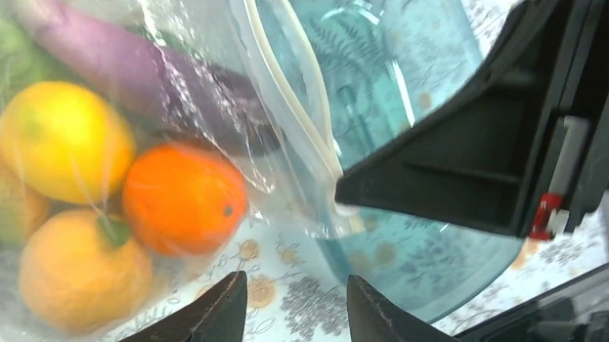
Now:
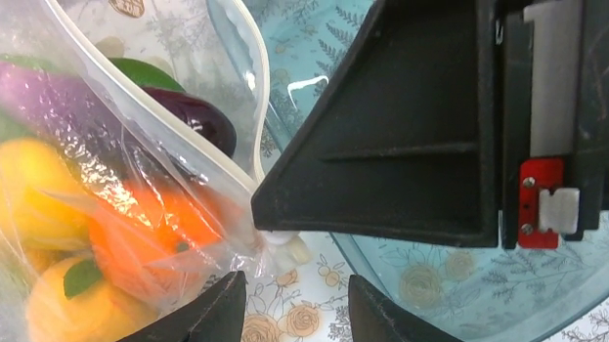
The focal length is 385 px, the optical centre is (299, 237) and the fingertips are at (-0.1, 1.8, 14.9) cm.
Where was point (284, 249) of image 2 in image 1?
[346, 221]
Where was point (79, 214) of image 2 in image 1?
[118, 169]
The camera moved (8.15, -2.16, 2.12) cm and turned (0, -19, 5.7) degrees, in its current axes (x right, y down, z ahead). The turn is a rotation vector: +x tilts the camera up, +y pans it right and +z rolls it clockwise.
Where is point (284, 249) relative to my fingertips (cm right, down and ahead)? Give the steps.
Same point in image 1: (346, 221)
Lens distortion: small
Without the rotation = (346, 221) rotated by (0, 19, -5.7) degrees = (484, 207)
Shift in x = 484 − 284 = 200 px
Pixels from centre = 484 − 299 = 185 px
Depth = (focal length × move right − pixels from centre × move ahead) / shift = (385 × 8.15 − 185 × 2.12) / 200 = (3137.75 − 392.2) / 200 = 2745.55 / 200 = 13.7 cm
Right of the camera = (x − centre x) × depth / focal length = (284 − 299) × 13.7 / 385 = -0.5 cm
Down from the camera = (y − centre y) × depth / focal length = (249 − 237) × 13.7 / 385 = 0.4 cm
Offset = (right, down, depth) − fingertips = (-0.5, 0.4, 13.7) − (-0.1, 1.8, 14.9) = (-0.4, -1.4, -1.2) cm
Would closing now pinch that exact spot? maybe
